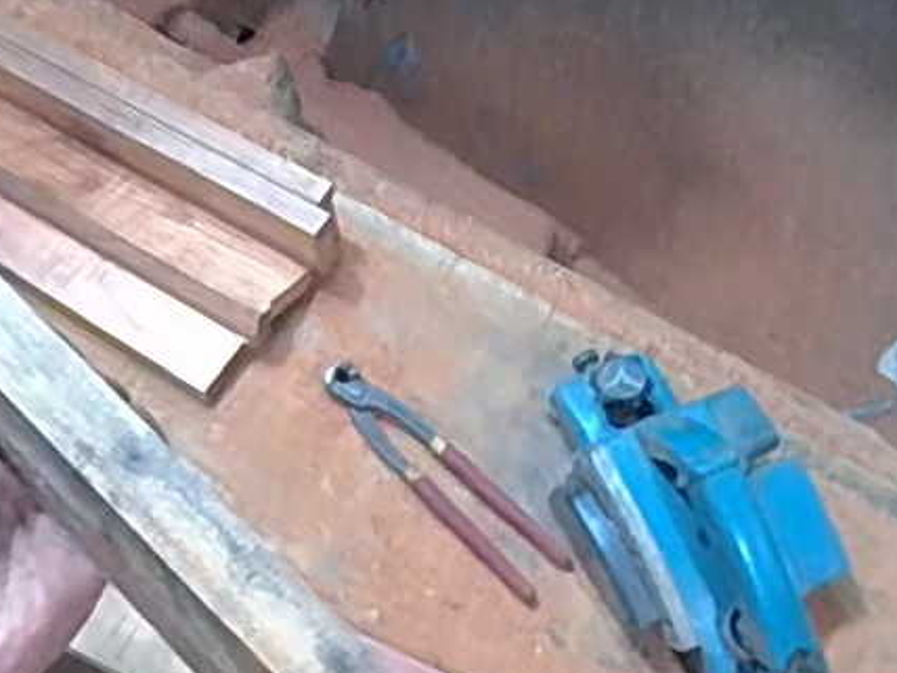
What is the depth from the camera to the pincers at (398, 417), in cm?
88.0
